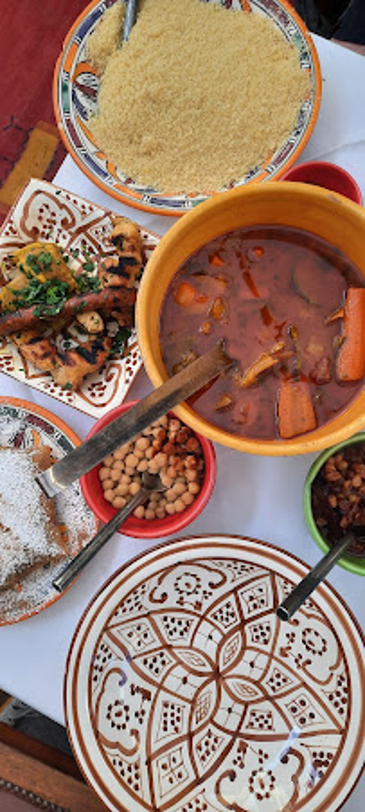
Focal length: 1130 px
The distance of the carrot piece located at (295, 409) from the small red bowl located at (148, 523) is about 228 millimeters.
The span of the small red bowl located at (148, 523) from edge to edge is 118 millimeters.
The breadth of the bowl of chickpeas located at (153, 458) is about 126 millimeters.
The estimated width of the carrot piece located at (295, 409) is 28 millimeters.
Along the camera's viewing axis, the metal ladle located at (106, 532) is 1013 millimeters out.
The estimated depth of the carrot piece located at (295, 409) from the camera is 899 millimeters.
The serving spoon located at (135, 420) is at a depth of 834 millimeters.
